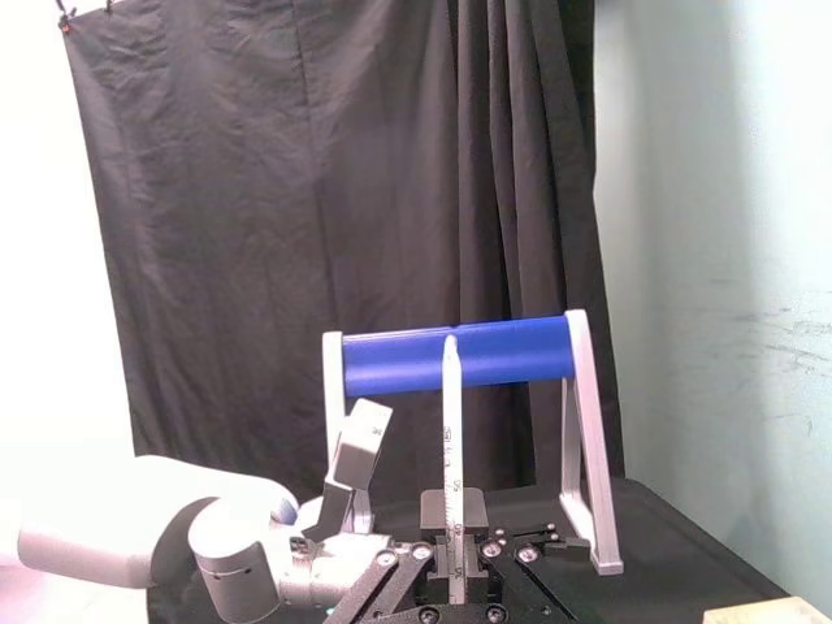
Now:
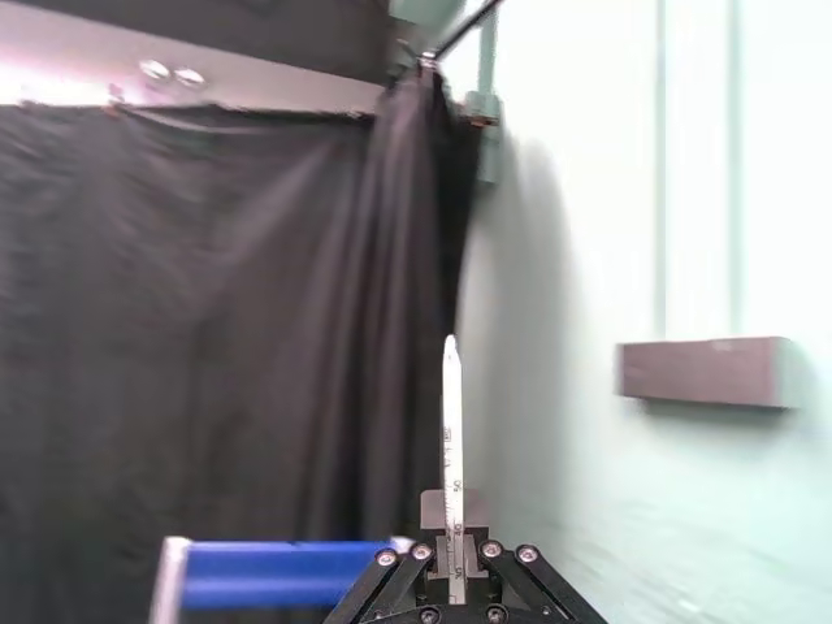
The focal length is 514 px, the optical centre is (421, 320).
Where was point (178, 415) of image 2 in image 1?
[316, 279]
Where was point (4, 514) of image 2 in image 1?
[195, 389]
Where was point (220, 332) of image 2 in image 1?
[338, 189]
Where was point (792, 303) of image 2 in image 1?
out of view
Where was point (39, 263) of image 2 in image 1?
[163, 160]
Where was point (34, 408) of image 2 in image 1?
[193, 295]
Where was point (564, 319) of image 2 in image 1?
[738, 61]
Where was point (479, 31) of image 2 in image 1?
out of view
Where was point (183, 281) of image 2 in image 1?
[292, 145]
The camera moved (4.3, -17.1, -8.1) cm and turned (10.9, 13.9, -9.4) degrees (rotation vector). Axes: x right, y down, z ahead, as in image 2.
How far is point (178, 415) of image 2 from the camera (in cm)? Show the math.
Match in image 1: (316, 279)
Lens distortion: small
Corrected for the turn = (316, 279) rotated by (-10.9, -13.9, 9.4) degrees = (177, 349)
Shift in y = 349 - 415 = -66 px
Pixels from centre = 349 - 320 = 29 px
Depth = (focal length × move down - pixels from centre × move ahead) / shift = (514 × (-17.1) - 29 × (-8.1)) / (-66) = (-8789.4 - (-234.9)) / (-66) = -8554.5 / (-66) = 129.6 cm
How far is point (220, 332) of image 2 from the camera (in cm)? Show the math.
Match in image 1: (338, 189)
Lens distortion: small
Corrected for the turn = (338, 189) rotated by (-10.9, -13.9, 9.4) degrees = (223, 262)
Shift in y = 262 - 332 = -70 px
Pixels from centre = 262 - 320 = -58 px
Depth = (focal length × move down - pixels from centre × move ahead) / shift = (514 × (-17.1) - (-58) × (-8.1)) / (-70) = (-8789.4 - 469.8) / (-70) = -9259.2 / (-70) = 132.3 cm
